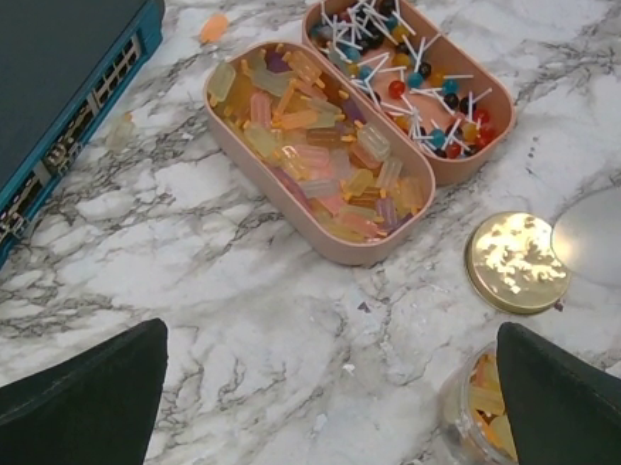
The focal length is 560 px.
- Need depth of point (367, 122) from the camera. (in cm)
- Looks like 43.7 centimetres.
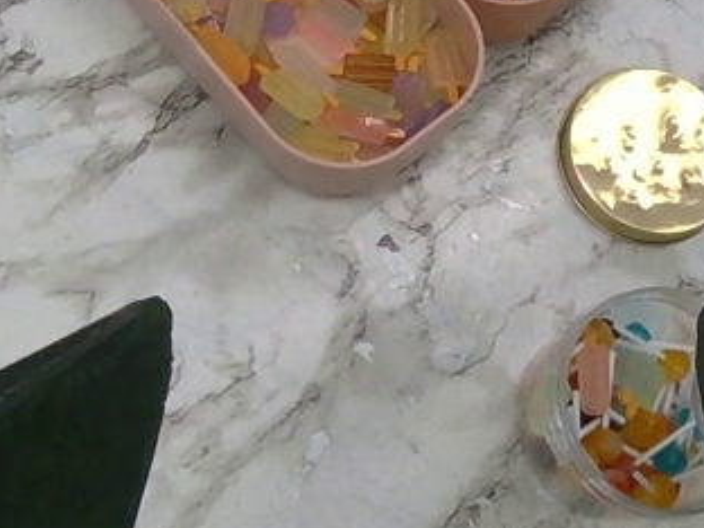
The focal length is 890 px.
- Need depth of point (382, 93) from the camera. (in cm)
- Looks like 37.2 centimetres.
